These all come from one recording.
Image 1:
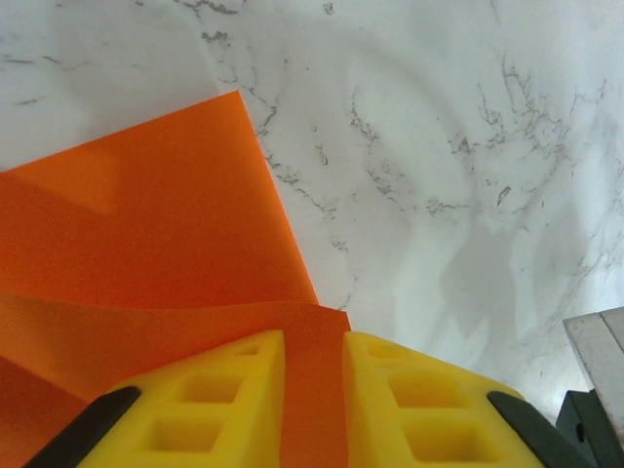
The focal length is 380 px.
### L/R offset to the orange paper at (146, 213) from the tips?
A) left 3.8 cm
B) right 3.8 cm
A) left 3.8 cm

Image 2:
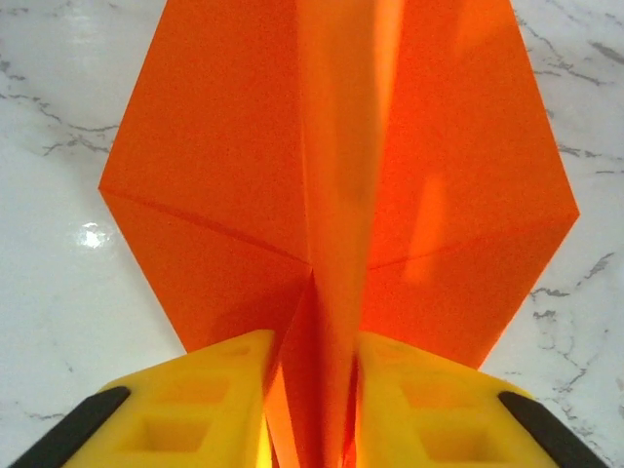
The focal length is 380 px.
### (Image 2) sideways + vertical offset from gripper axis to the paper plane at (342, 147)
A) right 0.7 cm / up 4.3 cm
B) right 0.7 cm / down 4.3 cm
A) right 0.7 cm / up 4.3 cm

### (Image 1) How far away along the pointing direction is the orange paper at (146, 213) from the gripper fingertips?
0.7 cm

